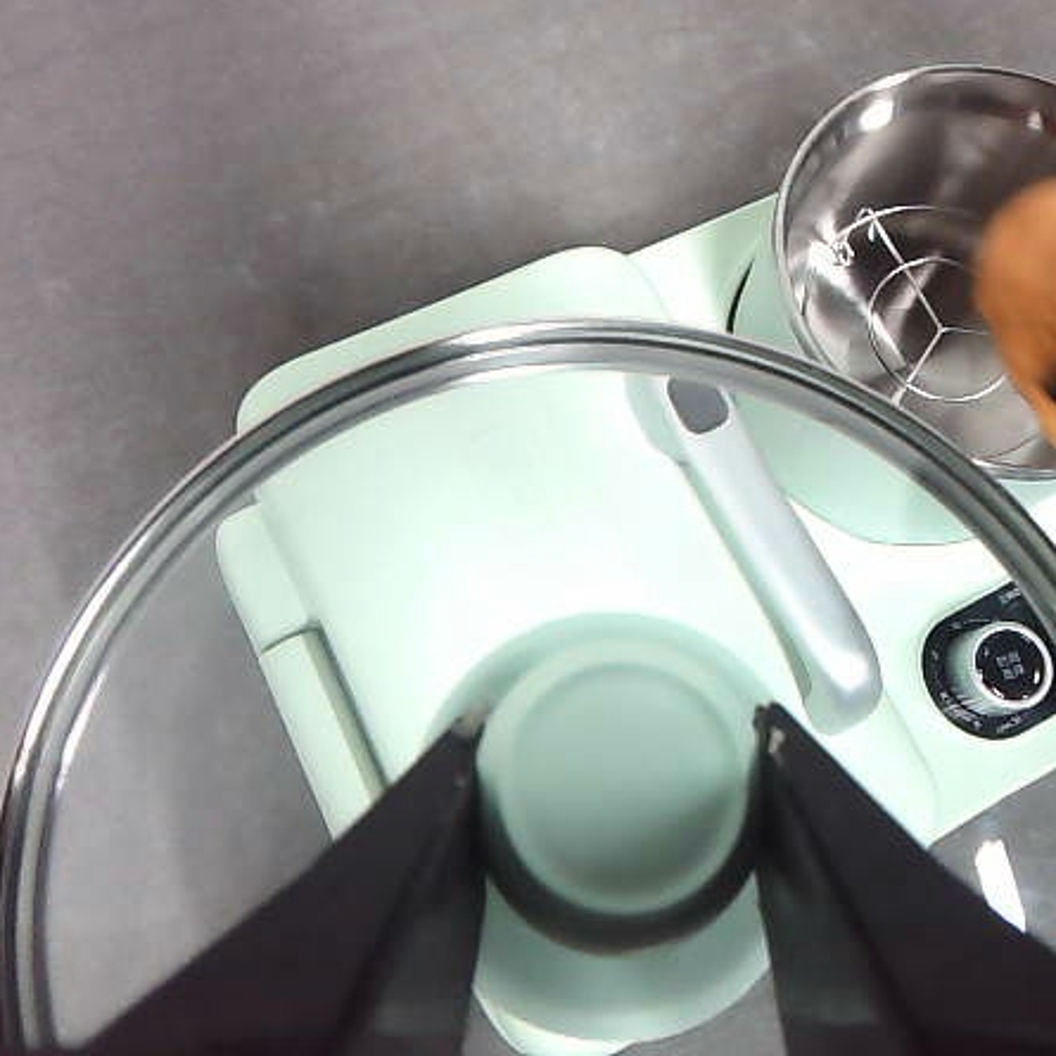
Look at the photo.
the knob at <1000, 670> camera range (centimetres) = 39.5
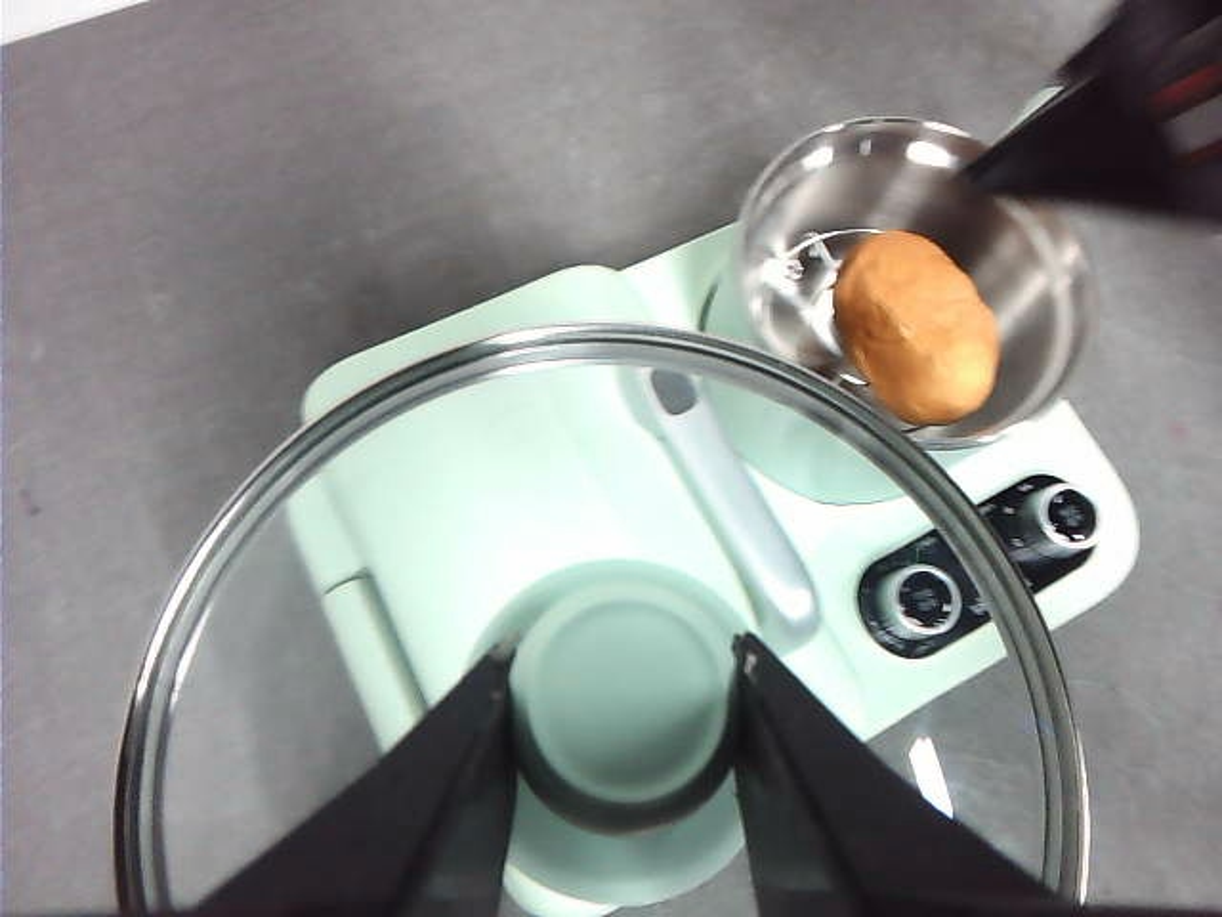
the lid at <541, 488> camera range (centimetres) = 37.8
